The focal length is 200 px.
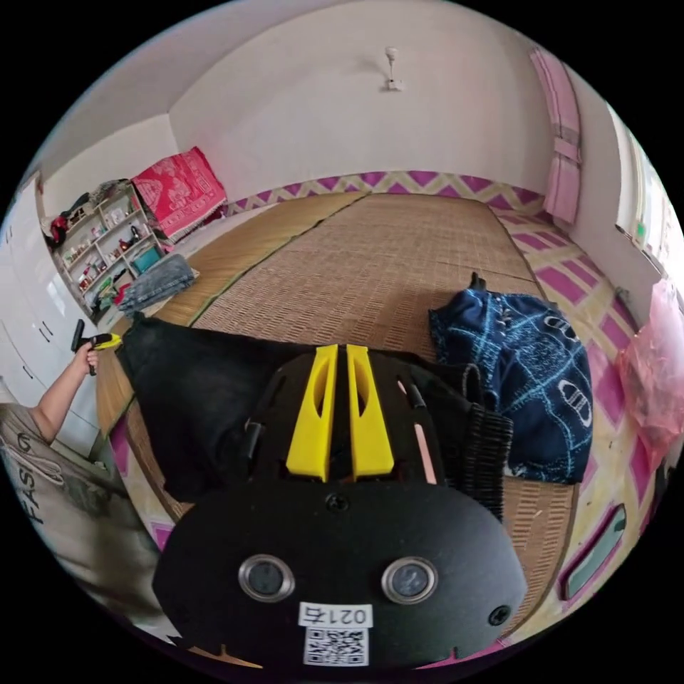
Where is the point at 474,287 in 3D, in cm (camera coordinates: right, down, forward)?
(26.9, -13.0, 36.2)

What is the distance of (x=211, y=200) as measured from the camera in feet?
6.06

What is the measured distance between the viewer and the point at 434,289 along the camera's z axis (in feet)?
1.55

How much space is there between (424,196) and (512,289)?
1.24 metres

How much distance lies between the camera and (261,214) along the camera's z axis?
1548 mm

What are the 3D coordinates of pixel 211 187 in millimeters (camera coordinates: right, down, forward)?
(-1722, -2082, 1763)

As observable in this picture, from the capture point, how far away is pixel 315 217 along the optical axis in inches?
41.69

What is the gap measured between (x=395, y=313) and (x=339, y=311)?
128mm

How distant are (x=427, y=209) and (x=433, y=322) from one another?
102.8cm

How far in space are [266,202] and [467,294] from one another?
2.50m

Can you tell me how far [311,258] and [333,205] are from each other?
85.1 centimetres

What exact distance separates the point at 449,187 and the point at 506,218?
21.32 inches

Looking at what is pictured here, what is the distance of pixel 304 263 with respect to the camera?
669mm

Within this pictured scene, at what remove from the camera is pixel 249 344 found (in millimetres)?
423

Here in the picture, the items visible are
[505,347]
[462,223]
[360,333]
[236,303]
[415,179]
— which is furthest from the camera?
[415,179]

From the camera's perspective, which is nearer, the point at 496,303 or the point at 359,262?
the point at 496,303

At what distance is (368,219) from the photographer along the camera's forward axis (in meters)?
0.92

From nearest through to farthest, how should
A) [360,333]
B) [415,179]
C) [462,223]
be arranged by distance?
[360,333]
[462,223]
[415,179]

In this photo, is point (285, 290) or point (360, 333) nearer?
point (360, 333)

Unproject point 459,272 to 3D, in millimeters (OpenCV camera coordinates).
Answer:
(333, -226, 514)

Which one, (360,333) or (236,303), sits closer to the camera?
(360,333)

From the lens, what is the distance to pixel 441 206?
1003 millimetres

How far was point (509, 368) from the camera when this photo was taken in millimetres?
237
